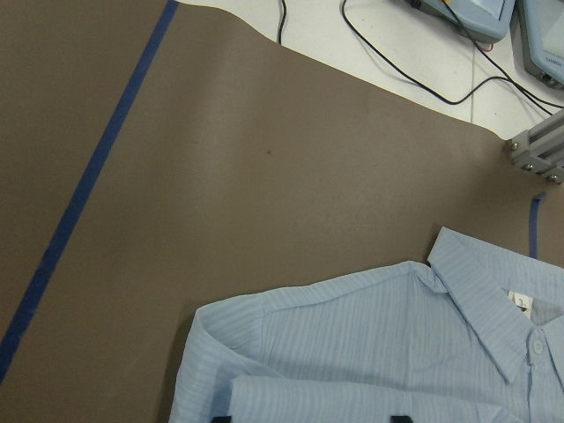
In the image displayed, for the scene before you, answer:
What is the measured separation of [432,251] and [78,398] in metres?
0.288

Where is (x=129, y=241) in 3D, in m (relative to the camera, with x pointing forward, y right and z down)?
(0.286, -0.107, 0.019)

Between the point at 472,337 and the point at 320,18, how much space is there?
453mm

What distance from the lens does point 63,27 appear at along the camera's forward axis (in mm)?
327

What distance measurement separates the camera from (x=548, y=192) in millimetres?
434

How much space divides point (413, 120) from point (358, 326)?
21.7 centimetres

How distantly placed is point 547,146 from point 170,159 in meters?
0.353

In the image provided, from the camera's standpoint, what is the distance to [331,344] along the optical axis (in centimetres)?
30.6

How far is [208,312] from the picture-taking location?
285 mm

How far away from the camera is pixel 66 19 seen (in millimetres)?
331

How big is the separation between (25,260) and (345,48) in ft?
1.551

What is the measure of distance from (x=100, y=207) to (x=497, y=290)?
33.7cm

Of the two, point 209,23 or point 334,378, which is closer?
point 334,378

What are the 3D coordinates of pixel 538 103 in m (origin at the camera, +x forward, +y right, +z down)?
(0.653, 0.410, -0.177)

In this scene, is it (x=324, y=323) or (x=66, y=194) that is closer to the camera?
(x=66, y=194)

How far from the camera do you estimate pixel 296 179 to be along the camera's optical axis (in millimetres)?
346

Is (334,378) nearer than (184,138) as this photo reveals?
Yes

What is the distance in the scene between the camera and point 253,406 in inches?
10.71

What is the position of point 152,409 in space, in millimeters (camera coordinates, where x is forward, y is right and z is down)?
(256, -81, 122)

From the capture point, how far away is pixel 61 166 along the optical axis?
0.949 feet

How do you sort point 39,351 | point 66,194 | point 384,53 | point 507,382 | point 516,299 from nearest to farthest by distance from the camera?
point 39,351
point 66,194
point 507,382
point 516,299
point 384,53

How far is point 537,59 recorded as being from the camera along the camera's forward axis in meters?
0.653

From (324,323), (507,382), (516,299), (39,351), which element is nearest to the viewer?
(39,351)
